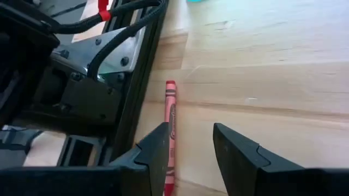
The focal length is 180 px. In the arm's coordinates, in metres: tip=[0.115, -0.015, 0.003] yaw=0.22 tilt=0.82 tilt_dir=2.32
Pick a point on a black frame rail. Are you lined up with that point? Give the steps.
Black frame rail: at (136, 103)
Going straight down, the gripper lands at: (205, 135)
Offset right in the image: about -0.060 m
Offset up in the image: about 0.031 m
Image right, in the arm's axes = (cos(yaw), sin(yaw)) = (cos(0.22), sin(0.22)) = (0.976, 0.218)
Image up, in the arm's axes = (-sin(yaw), cos(yaw)) = (-0.218, 0.976)
Move = offset right * image right + offset up * image up = -0.060 * (0.976, 0.218) + 0.031 * (-0.218, 0.976) = (-0.065, 0.017) m
New position = tip + move = (0.115, -0.015) + (-0.065, 0.017) = (0.050, 0.002) m
Distance to move = sqrt((-0.065)^2 + 0.017^2) = 0.067 m
Lined up (within 0.02 m)? 0.067 >= 0.02, so no
